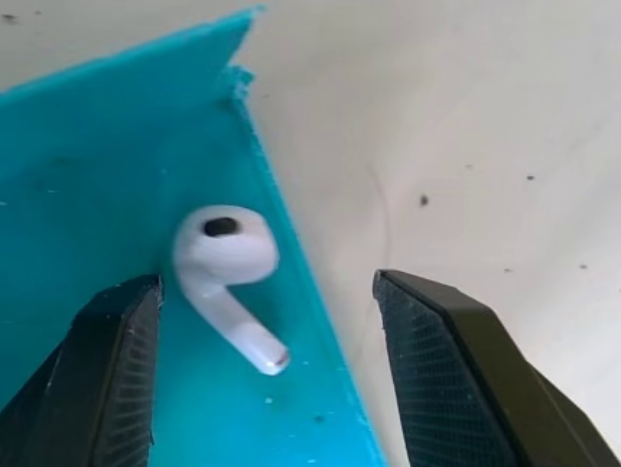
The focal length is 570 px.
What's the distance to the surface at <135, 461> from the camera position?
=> about 0.073 m
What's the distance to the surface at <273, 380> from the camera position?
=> about 0.117 m
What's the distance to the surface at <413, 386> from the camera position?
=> about 0.089 m
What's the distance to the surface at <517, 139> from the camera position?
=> about 0.142 m
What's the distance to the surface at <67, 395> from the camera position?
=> about 0.064 m
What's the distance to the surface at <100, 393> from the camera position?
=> about 0.064 m
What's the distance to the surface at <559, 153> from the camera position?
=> about 0.144 m
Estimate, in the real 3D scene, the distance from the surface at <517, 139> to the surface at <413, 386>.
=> about 0.077 m
